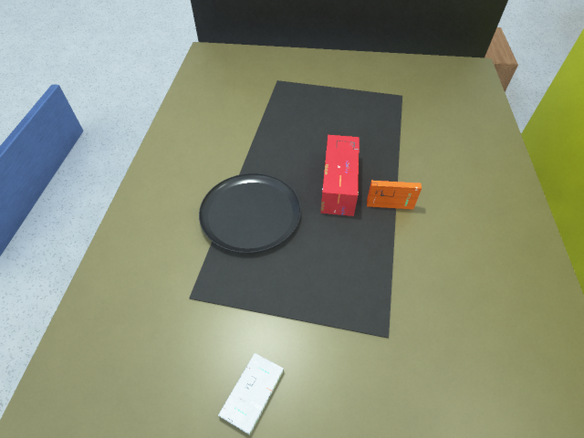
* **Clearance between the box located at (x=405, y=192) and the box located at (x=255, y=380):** 29 cm
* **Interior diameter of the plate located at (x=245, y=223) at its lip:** 16 cm
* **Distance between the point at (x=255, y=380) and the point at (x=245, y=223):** 24 cm
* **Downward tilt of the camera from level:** 52°
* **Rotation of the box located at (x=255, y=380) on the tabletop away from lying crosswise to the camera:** 62°
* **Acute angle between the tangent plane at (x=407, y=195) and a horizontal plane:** 90°
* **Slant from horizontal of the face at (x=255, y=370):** 0°
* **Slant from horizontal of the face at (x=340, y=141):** 0°
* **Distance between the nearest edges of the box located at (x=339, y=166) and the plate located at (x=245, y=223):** 3 cm
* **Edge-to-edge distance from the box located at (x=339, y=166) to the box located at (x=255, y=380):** 24 cm
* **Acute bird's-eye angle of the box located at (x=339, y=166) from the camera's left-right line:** 83°
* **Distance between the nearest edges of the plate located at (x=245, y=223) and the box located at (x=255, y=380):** 14 cm
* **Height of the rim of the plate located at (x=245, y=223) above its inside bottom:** 1 cm
